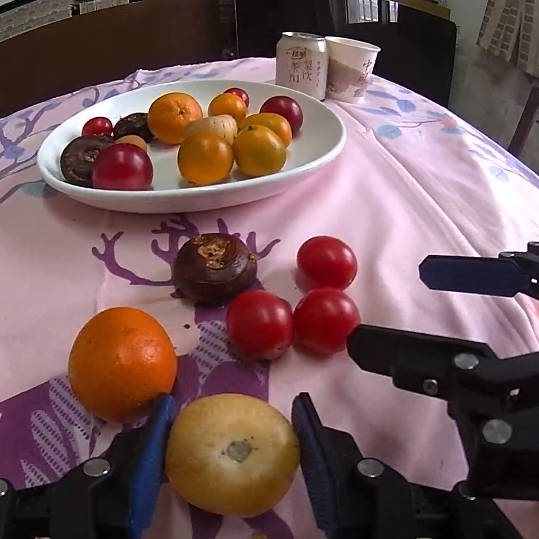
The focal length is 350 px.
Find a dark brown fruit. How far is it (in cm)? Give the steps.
Position in the image: (215, 268)
Edge pixels: (171, 269), (257, 269)
Apparent span = 257 − 171 = 86 px
True span ≈ 4.2 cm
Distance from the camera = focal length × true span / apparent span = 350 × 4.2 / 86 = 17.1 cm
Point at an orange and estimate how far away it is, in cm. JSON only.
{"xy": [122, 363], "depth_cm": 11.4}
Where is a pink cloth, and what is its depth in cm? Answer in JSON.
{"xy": [434, 184], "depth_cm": 24.7}
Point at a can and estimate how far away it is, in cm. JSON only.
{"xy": [300, 66], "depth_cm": 31.8}
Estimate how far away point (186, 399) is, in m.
0.144
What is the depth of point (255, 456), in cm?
9.7
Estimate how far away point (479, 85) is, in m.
0.951
